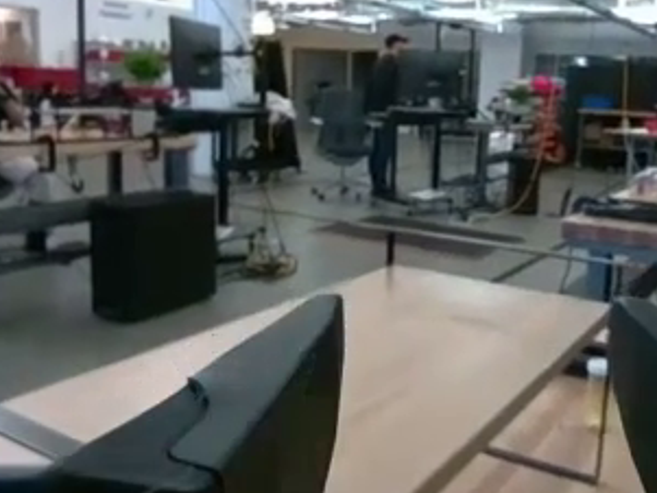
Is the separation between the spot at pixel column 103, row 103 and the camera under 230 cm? nope
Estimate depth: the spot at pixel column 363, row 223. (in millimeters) 5000 mm
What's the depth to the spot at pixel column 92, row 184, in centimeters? 408.8 cm
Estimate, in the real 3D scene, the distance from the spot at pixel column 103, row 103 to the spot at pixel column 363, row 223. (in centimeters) 188.5 cm
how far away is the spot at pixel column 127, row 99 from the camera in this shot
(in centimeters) 409.2 cm
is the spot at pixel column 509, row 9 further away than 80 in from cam yep
